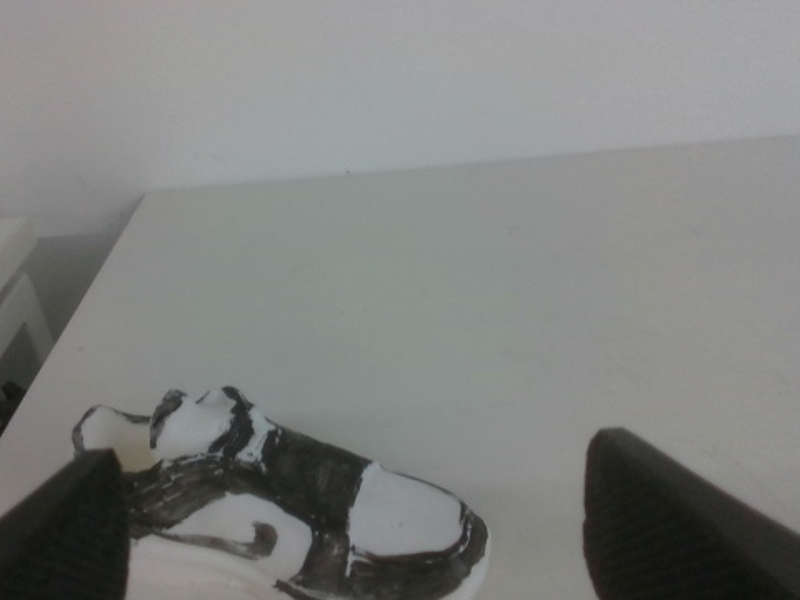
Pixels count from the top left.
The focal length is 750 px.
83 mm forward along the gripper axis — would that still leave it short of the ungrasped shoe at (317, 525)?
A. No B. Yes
B
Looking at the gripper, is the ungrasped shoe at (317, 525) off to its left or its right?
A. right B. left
B
